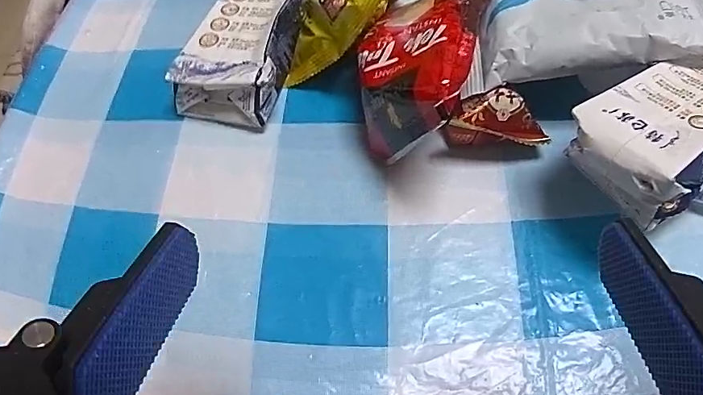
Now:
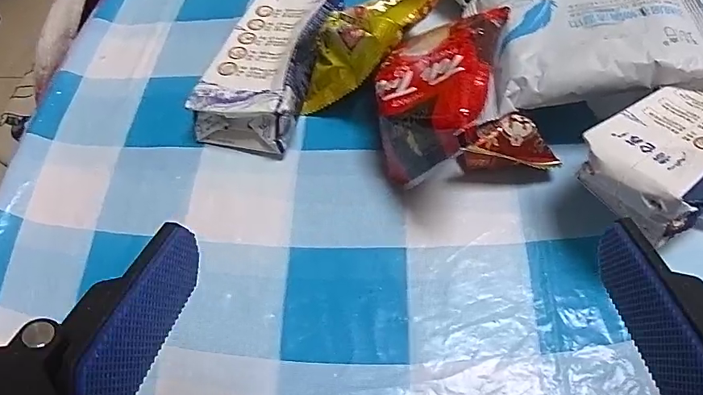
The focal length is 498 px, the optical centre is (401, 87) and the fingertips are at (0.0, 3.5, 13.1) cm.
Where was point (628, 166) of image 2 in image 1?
[619, 144]
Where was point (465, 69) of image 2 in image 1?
[448, 39]
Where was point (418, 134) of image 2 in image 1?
[399, 106]
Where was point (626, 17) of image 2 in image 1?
out of view
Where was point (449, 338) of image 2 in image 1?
[429, 320]
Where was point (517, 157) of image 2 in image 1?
[504, 133]
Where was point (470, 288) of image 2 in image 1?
[453, 269]
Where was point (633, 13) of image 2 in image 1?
out of view
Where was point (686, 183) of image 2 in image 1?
[679, 163]
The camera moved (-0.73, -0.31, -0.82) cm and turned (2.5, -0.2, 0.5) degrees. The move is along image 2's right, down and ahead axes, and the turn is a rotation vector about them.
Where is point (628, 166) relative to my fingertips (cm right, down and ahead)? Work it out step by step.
Match in image 1: (619, 144)
Lens distortion: too large to triangulate
Estimated depth ≈ 17.8 cm
Right of the camera ≈ 8.8 cm
Down from the camera ≈ 3.1 cm
Offset = (right, down, depth) - fingertips = (8.8, 3.1, 17.8) - (0.0, 3.5, 13.1) = (8.8, -0.4, 4.7) cm
Between the fingers? no
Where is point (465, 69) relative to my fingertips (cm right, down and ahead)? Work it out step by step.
Match in image 1: (448, 39)
Lens distortion: small
With the camera's turn undone = (448, 39) rotated by (-2.5, 0.2, -0.5) degrees = (449, 60)
Parallax in x = 449 - 465 = -16 px
Pixels from centre = 449 - 401 = 48 px
Depth = (focal length · move right - pixels from centre · move ahead) / parallax = (498 · (-0.73) - 48 · (-0.82)) / (-16) = (-363.54 - (-39.36)) / (-16) = -324.18 / (-16) = 20.3 cm
Right of the camera = (x - centre x) · depth / focal length = (465 - 401) · 20.3 / 498 = 2.6 cm
Down from the camera = (y - centre y) · depth / focal length = (69 - 87) · 20.3 / 498 = -0.7 cm
Offset = (right, down, depth) - fingertips = (2.6, -0.7, 20.3) - (0.0, 3.5, 13.1) = (2.6, -4.2, 7.2) cm
Between the fingers? no
